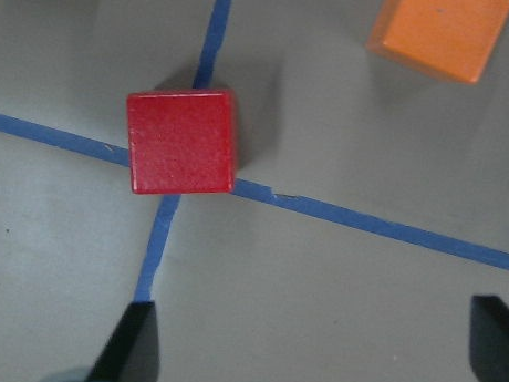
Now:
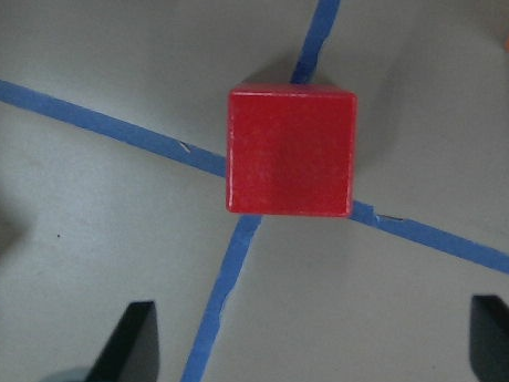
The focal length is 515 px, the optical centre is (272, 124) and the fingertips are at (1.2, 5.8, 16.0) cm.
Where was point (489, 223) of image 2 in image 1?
[368, 194]
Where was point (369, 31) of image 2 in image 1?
[253, 41]
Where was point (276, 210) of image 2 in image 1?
[172, 190]
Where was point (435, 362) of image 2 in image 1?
[337, 317]
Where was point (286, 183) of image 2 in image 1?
[178, 167]
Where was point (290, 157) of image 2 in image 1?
[180, 146]
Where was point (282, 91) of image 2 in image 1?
[170, 92]
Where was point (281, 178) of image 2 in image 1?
[174, 163]
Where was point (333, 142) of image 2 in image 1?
[214, 131]
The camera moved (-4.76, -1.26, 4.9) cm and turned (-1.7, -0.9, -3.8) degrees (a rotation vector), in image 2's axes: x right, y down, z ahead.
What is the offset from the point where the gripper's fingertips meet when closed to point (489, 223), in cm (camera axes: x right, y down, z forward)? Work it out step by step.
Same point in image 1: (368, 194)
Lens distortion: small
Corrected for the turn = (368, 194) rotated by (1.7, 0.9, 3.8) degrees = (372, 185)
Disparity in x = 372 - 489 = -117 px
Pixels from centre = 372 - 272 = 100 px
Depth = (focal length * move right - pixels from centre * move ahead) / disparity = (515 * (-4.76) - 100 * 4.9) / (-117) = (-2451.4 - 490) / (-117) = -2941.4 / (-117) = 25.1 cm
Right of the camera = (x - centre x) * depth / focal length = (489 - 272) * 25.1 / 515 = 10.6 cm
Down from the camera = (y - centre y) * depth / focal length = (223 - 124) * 25.1 / 515 = 4.8 cm
From the fingertips = (right, down, depth) - fingertips = (10.6, 4.8, 25.1) - (1.2, 5.8, 16.0) = (9.4, -1.0, 9.1) cm
Is that point where the fingertips would close? no
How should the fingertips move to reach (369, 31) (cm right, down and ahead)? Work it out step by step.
Same point in image 1: (253, 41)
Lens distortion: small
Corrected for the turn = (253, 41) rotated by (1.7, 0.9, 3.8) degrees = (267, 24)
Disparity in x = 267 - 369 = -102 px
Pixels from centre = 267 - 272 = -5 px
Depth = (focal length * move right - pixels from centre * move ahead) / disparity = (515 * (-4.76) - (-5) * 4.9) / (-102) = (-2451.4 - (-24.5)) / (-102) = -2426.9 / (-102) = 23.8 cm
Right of the camera = (x - centre x) * depth / focal length = (369 - 272) * 23.8 / 515 = 4.5 cm
Down from the camera = (y - centre y) * depth / focal length = (31 - 124) * 23.8 / 515 = -4.3 cm
From the fingertips = (right, down, depth) - fingertips = (4.5, -4.3, 23.8) - (1.2, 5.8, 16.0) = (3.3, -10.1, 7.8) cm
Is that point where the fingertips would close? no
